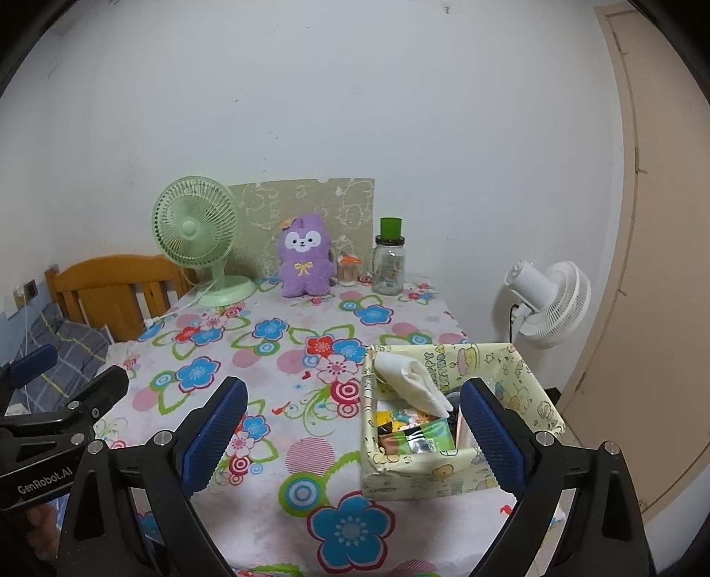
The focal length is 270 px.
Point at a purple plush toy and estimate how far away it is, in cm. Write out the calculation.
Location: (306, 269)
Endpoints: (279, 256), (328, 253)
Size in the image = √((328 − 279)² + (256 − 253)²) = 49 px
True size ≈ 12.6 cm
Depth = focal length × true size / size in the image = 270 × 12.6 / 49 = 69.4 cm
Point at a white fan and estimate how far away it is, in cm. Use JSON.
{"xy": [553, 307], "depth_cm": 63.0}
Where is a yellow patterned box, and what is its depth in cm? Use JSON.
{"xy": [422, 476], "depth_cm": 18.7}
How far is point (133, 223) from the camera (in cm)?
68.3
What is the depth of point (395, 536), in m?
0.193
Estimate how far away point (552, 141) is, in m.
0.621
